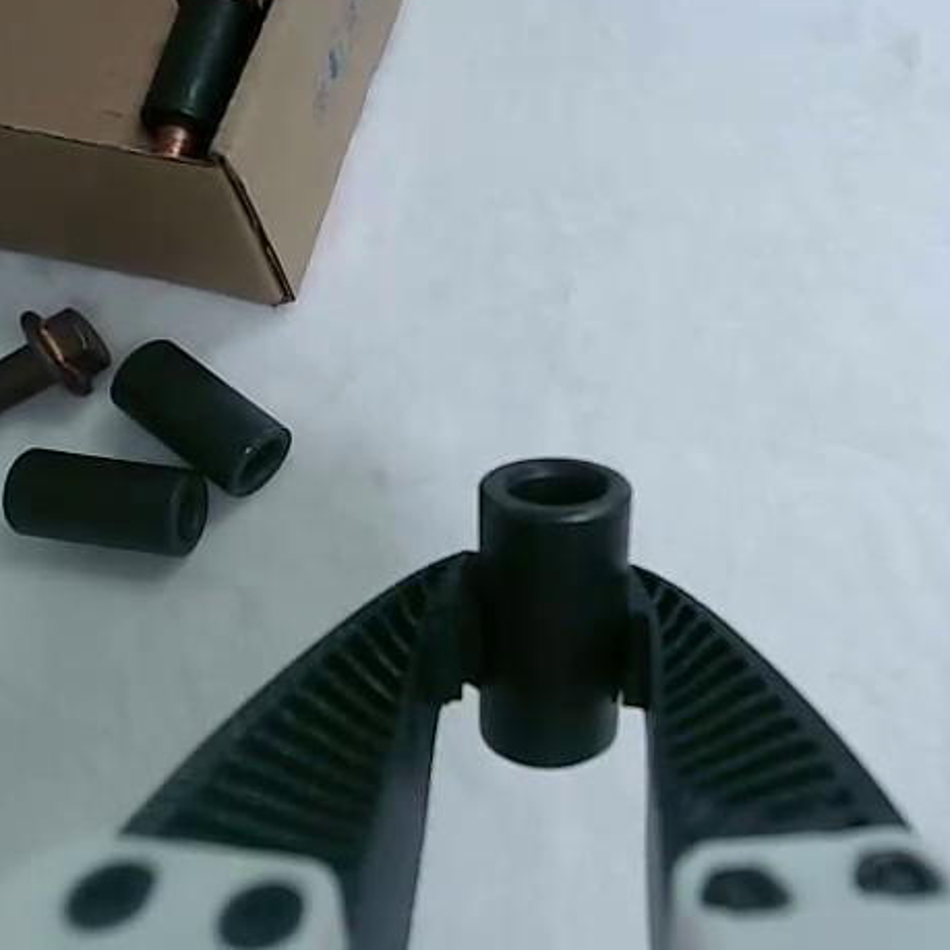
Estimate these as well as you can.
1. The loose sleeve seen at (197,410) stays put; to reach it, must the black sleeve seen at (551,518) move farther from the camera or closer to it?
Farther
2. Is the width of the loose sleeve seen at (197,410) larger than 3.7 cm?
Nope
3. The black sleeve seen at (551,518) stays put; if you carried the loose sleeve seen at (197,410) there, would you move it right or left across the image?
Right
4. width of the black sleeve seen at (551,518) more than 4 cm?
Nope
